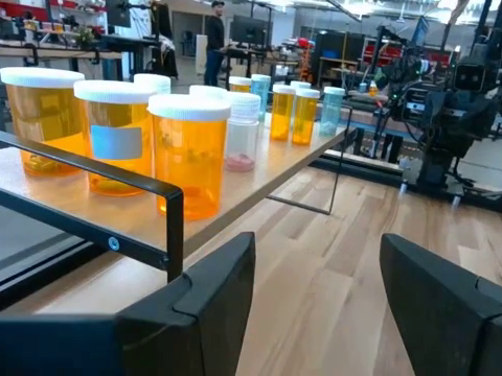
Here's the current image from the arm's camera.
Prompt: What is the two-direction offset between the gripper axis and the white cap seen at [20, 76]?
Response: 19.3 centimeters to the left / 5.1 centimeters up

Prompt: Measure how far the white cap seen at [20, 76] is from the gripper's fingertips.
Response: ~24.3 centimeters

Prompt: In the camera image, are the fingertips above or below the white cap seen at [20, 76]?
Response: below

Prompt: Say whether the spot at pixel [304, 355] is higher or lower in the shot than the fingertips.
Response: lower

